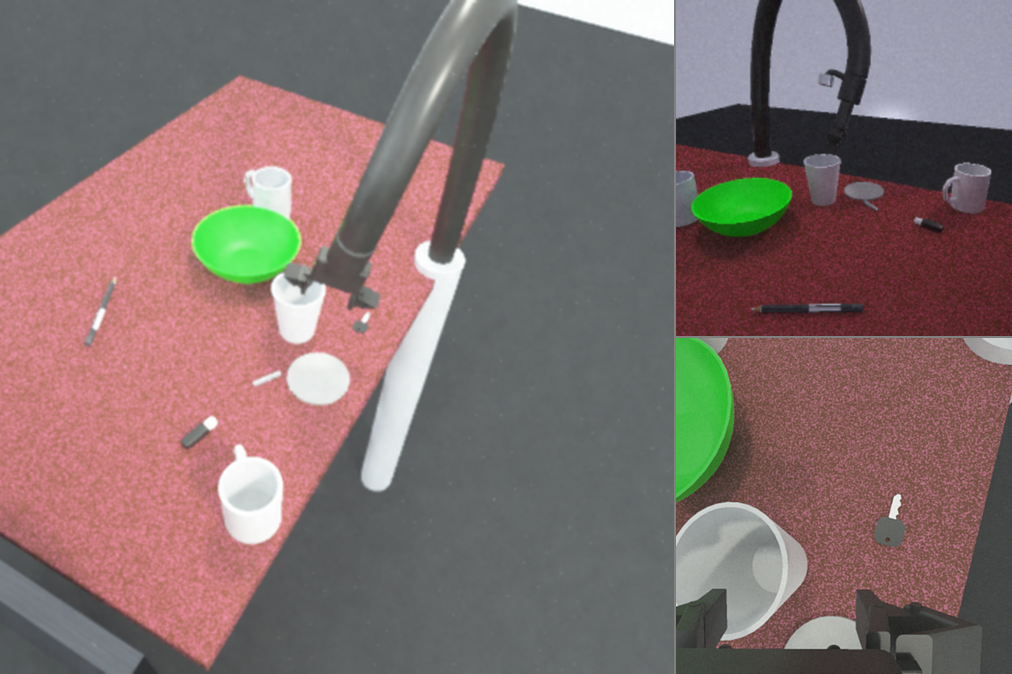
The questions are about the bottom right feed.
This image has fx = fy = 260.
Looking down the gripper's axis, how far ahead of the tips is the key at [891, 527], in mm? ~102 millimetres
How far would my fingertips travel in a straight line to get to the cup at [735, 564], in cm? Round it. ~11 centimetres
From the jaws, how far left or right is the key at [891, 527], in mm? 79 millimetres to the right
